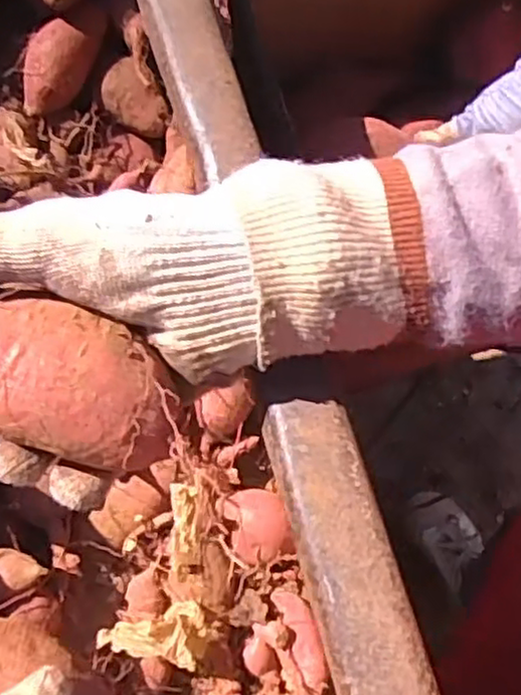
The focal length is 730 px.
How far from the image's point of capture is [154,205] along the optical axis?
24.1cm

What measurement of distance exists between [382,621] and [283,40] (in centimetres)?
47.2

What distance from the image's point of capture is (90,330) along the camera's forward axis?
243 mm

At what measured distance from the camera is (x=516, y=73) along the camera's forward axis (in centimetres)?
51.3

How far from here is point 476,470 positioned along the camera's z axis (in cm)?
119.5

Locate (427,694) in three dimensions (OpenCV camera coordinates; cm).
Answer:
(5.7, 11.7, 24.9)

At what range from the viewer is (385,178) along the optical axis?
0.252 metres

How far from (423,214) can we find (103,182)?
1.412ft

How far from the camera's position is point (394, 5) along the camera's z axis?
1.871ft

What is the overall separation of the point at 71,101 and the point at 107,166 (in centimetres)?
6.2

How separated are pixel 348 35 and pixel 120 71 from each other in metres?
0.196

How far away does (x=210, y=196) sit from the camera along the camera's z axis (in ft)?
0.825

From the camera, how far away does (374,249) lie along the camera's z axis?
9.57 inches

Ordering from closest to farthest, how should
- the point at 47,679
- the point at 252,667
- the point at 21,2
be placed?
1. the point at 47,679
2. the point at 252,667
3. the point at 21,2

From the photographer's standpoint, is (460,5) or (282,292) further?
(460,5)

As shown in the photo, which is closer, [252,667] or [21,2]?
[252,667]

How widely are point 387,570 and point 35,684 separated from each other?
6.03 inches

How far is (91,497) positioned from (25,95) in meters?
0.464

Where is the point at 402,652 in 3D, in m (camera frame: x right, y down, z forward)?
(0.049, 0.105, 0.252)

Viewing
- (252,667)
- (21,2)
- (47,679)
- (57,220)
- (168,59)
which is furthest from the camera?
(21,2)

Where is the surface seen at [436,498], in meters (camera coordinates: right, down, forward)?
(0.285, 0.244, 1.183)

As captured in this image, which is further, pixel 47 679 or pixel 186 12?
pixel 186 12

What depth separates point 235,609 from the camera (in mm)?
538
